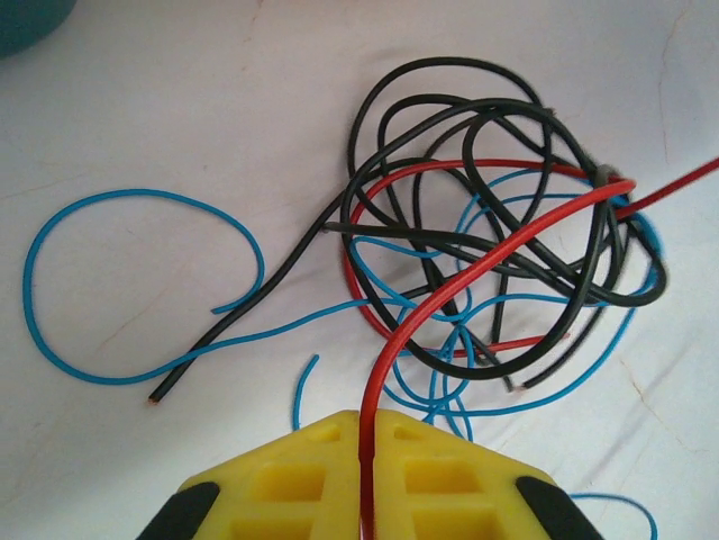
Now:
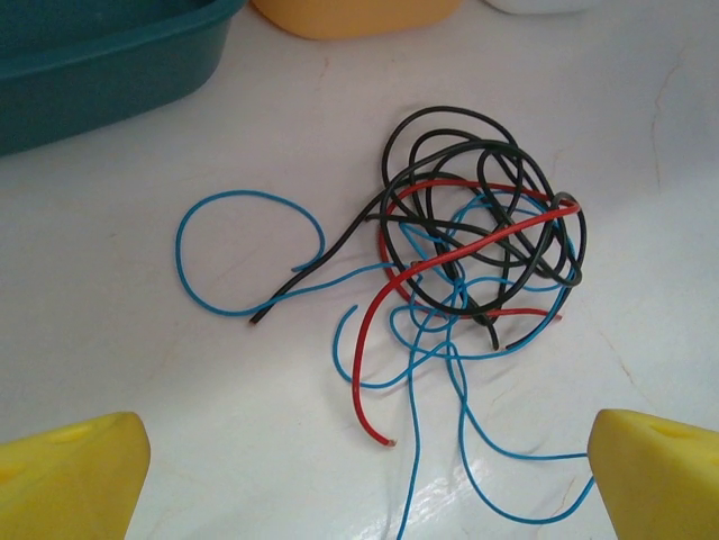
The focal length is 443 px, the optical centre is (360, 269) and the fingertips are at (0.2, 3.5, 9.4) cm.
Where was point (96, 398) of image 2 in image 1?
out of view
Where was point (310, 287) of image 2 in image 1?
[248, 335]
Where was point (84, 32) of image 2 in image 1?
out of view
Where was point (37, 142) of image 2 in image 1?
out of view
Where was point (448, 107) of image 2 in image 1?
[445, 58]
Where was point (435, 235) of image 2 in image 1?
[423, 249]
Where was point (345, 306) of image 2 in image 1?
[302, 357]
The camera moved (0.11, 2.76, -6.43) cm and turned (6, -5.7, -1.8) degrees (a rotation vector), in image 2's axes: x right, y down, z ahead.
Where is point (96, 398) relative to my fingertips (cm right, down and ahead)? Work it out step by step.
Match in image 1: out of view, so can't triangulate
Estimated depth ≈ 16.6 cm
Right of the camera = (x - centre x) × depth / focal length = (96 - 360) × 16.6 / 443 = -9.9 cm
Down from the camera = (y - centre y) × depth / focal length = (398 - 269) × 16.6 / 443 = 4.8 cm
Offset = (right, down, depth) - fingertips = (-9.9, 4.8, 16.6) - (0.2, 3.5, 9.4) = (-10.1, 1.3, 7.2) cm
Between the fingers? no
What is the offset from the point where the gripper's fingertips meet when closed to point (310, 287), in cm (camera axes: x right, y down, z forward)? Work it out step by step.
Match in image 1: (248, 335)
Lens distortion: small
Corrected for the turn = (248, 335) rotated by (-6, 5.7, 1.8) degrees = (289, 379)
Disparity in y = 379 - 287 = 92 px
Pixels from centre = 379 - 269 = 110 px
Depth = (focal length × move down - pixels from centre × move ahead) / disparity = (443 × 2.76 - 110 × (-6.43)) / 92 = (1222.68 - (-707.3)) / 92 = 1929.98 / 92 = 21.0 cm
Right of the camera = (x - centre x) × depth / focal length = (310 - 360) × 21.0 / 443 = -2.4 cm
Down from the camera = (y - centre y) × depth / focal length = (287 - 269) × 21.0 / 443 = 0.9 cm
Offset = (right, down, depth) - fingertips = (-2.4, 0.9, 21.0) - (0.2, 3.5, 9.4) = (-2.6, -2.6, 11.6) cm
Between the fingers? no
